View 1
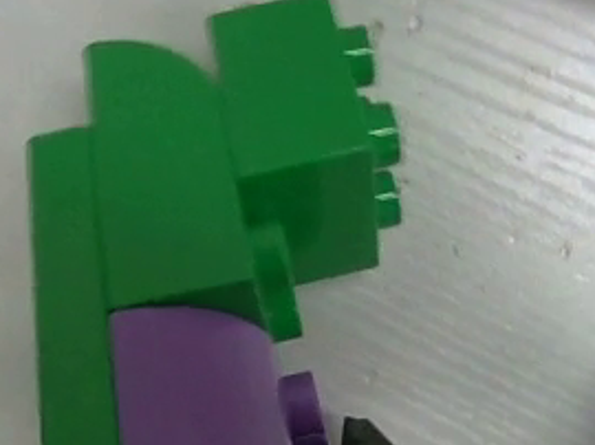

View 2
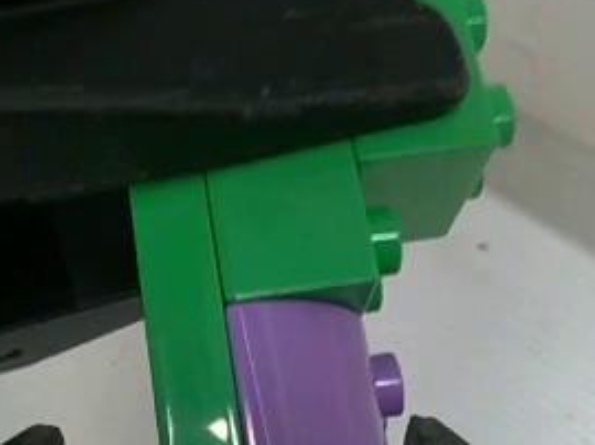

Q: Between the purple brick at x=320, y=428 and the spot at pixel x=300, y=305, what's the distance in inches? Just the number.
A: 0.6
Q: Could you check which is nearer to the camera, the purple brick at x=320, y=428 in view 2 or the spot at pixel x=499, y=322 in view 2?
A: purple brick at x=320, y=428 in view 2
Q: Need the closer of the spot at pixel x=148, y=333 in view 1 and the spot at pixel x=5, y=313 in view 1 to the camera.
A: spot at pixel x=148, y=333 in view 1
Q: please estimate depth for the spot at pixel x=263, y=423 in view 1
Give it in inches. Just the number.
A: 4.2
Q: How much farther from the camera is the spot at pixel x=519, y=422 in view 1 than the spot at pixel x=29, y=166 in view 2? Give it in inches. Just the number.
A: 2.3
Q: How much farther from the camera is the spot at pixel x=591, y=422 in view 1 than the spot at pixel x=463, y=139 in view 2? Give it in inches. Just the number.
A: 1.6
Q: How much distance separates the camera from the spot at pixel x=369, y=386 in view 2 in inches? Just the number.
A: 4.2
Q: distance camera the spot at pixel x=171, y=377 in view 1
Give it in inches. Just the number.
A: 4.1
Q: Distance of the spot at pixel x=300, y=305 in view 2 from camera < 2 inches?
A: no
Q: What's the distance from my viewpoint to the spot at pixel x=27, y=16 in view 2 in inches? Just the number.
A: 4.1
